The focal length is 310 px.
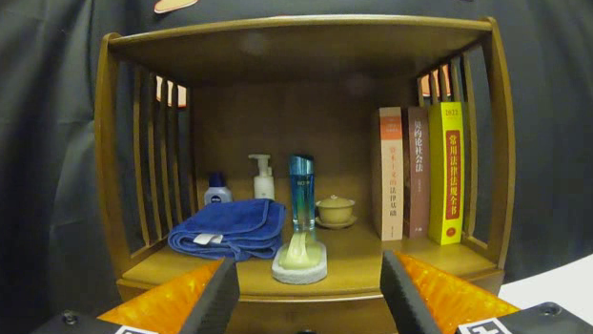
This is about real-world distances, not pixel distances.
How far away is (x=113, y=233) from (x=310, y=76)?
21.92 inches

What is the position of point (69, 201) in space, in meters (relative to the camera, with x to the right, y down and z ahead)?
(-0.835, 0.171, 0.923)

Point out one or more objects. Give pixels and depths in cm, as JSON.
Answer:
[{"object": "scrub brush", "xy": [301, 264], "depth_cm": 42.1}, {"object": "countertop", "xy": [350, 264], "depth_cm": 48.0}, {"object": "lidded cup", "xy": [335, 212], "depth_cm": 67.5}, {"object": "small blue-capped bottle", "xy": [218, 191], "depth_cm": 73.1}, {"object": "shut drawer", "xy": [304, 320], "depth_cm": 38.2}, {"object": "tall blue bottle", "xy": [301, 191], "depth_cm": 70.7}]

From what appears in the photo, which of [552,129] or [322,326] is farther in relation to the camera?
[552,129]

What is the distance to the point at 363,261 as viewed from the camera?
0.489 m

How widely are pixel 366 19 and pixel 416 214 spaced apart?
1.359 ft

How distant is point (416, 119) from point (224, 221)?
419 mm

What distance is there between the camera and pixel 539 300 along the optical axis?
0.417 meters

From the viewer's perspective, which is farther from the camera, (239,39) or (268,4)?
(268,4)

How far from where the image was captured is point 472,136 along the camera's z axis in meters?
0.468

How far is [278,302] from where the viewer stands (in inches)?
15.07

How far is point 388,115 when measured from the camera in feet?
1.844

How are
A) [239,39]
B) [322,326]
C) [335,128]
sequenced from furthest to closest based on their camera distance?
[335,128] → [239,39] → [322,326]

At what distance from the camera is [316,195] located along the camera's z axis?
2.518ft

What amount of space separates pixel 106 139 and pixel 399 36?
0.480 meters

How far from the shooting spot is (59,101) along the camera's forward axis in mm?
913

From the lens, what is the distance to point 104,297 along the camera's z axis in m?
0.993

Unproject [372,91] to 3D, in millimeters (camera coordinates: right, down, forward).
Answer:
(189, -214, 740)
